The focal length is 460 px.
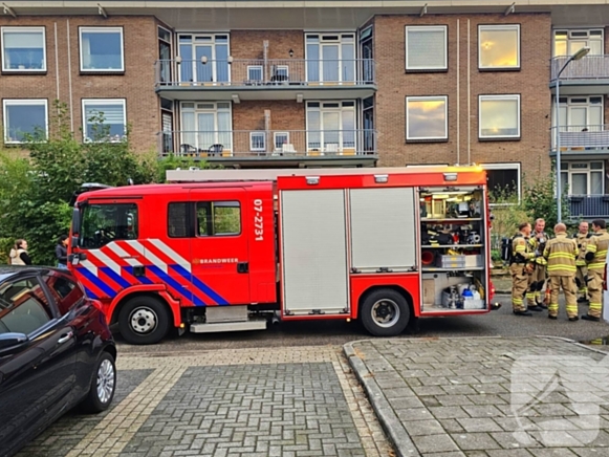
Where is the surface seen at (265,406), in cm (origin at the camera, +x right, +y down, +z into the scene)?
(-40, 183, 474)

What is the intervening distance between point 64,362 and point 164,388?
1.65 m

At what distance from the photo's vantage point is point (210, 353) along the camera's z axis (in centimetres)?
696

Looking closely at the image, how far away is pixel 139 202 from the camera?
7.60 metres

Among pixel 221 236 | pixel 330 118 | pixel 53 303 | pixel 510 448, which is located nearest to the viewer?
pixel 510 448

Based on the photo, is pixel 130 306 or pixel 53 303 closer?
pixel 53 303

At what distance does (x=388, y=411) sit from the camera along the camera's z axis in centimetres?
429

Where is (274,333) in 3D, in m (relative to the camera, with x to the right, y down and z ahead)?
(-0.55, 1.89, 8.26)

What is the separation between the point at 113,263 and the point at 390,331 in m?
4.71

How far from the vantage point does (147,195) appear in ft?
25.0

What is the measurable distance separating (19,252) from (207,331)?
191 inches

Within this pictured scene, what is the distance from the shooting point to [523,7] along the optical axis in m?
18.6

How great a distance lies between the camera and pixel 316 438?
4.01 meters

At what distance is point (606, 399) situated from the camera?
444cm

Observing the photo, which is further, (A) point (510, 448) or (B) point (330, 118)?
(B) point (330, 118)

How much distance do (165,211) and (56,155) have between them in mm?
6322

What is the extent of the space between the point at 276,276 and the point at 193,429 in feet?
11.8

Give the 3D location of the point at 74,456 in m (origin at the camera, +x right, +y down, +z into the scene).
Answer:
(-1.89, 1.87, 3.79)

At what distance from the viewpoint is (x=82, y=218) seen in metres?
7.59

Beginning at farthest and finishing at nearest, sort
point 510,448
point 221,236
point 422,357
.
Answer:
point 221,236, point 422,357, point 510,448

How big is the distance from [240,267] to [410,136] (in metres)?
13.0

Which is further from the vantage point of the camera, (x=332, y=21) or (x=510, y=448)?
(x=332, y=21)

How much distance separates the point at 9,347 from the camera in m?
3.23
